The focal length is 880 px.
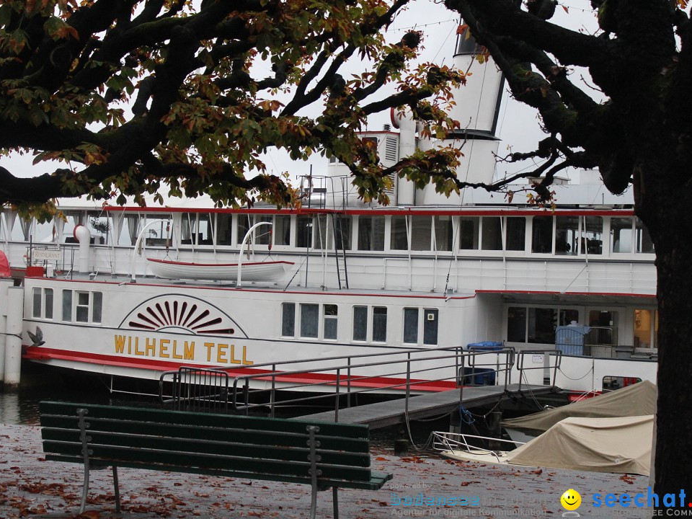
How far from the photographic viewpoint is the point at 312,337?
2243 cm

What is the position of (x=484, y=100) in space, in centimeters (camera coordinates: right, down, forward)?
(421, -482, 2660)

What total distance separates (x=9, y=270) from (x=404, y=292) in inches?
604

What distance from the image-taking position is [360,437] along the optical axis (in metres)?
6.41

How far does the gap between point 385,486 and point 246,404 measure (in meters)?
3.17

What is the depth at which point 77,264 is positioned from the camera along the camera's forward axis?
29.5m

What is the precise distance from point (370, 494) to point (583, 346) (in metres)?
13.2

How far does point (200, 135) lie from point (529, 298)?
15.5 metres

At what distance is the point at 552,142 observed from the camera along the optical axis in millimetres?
7554

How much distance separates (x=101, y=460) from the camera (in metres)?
7.31

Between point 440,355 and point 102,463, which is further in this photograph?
point 440,355

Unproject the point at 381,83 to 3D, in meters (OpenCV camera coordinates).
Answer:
(0.43, -2.13, 10.59)

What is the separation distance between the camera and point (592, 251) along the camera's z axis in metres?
21.8

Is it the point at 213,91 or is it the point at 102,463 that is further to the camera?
the point at 213,91

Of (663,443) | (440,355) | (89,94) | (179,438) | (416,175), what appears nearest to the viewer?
(663,443)

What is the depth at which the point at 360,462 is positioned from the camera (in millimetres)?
6431

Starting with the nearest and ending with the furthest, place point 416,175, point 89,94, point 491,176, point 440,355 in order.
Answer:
point 89,94, point 416,175, point 440,355, point 491,176

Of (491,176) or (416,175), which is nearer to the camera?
(416,175)

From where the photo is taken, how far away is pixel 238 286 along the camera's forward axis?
23.3 metres

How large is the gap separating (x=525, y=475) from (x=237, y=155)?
206 inches

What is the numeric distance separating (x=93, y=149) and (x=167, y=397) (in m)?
18.1

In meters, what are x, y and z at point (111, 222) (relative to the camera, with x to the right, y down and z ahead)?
(-7.65, -1.21, 28.48)

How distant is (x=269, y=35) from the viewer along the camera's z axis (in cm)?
816
